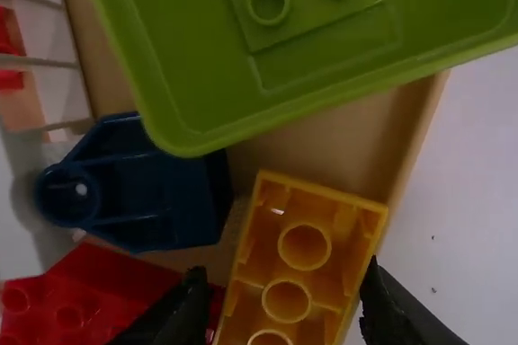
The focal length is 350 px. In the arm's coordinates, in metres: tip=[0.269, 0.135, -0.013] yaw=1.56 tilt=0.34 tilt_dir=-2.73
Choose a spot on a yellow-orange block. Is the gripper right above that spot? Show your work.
Yellow-orange block: pixel (286, 301)
Spot straight below the gripper: (282, 286)
Offset right in the image: about 0.001 m
Offset up in the image: about -0.003 m
Image right, in the arm's axes = (cos(yaw), sin(yaw)) = (cos(1.56), sin(1.56)) = (0.011, 1.000)
Image up, in the arm's axes = (-sin(yaw), cos(yaw)) = (-1.000, 0.011)
Move = offset right * image right + offset up * image up = 0.001 * (0.011, 1.000) + (-0.003) * (-1.000, 0.011) = (0.003, 0.001) m
Target = tip + move = (0.269, 0.135) + (0.003, 0.001) = (0.272, 0.136) m
Distance to move = sqrt(0.003^2 + 0.001^2) = 0.003 m
Lined up (within 0.02 m)? 0.003 < 0.02, so yes
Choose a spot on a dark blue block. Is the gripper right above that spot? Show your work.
Dark blue block: pixel (156, 188)
Spot straight below the gripper: (282, 286)
Offset right in the image: about -0.028 m
Offset up in the image: about 0.030 m
Image right, in the arm's axes = (cos(yaw), sin(yaw)) = (cos(1.56), sin(1.56)) = (0.011, 1.000)
Image up, in the arm's axes = (-sin(yaw), cos(yaw)) = (-1.000, 0.011)
Move = offset right * image right + offset up * image up = -0.028 * (0.011, 1.000) + 0.030 * (-1.000, 0.011) = (-0.030, -0.028) m
Target = tip + move = (0.269, 0.135) + (-0.030, -0.028) = (0.239, 0.107) m
Distance to move = sqrt((-0.030)^2 + (-0.028)^2) = 0.041 m
Lined up (within 0.02 m)? 0.041 >= 0.02, so no
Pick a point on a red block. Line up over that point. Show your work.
Red block: pixel (85, 310)
Spot straight below the gripper: (282, 286)
Offset right in the image: about -0.056 m
Offset up in the image: about -0.009 m
Image right, in the arm's axes = (cos(yaw), sin(yaw)) = (cos(1.56), sin(1.56)) = (0.011, 1.000)
Image up, in the arm's axes = (-sin(yaw), cos(yaw)) = (-1.000, 0.011)
Move = offset right * image right + offset up * image up = -0.056 * (0.011, 1.000) + (-0.009) * (-1.000, 0.011) = (0.008, -0.056) m
Target = tip + move = (0.269, 0.135) + (0.008, -0.056) = (0.277, 0.079) m
Distance to move = sqrt(0.008^2 + (-0.056)^2) = 0.057 m
Already lined up (within 0.02 m)? 0.057 >= 0.02, so no
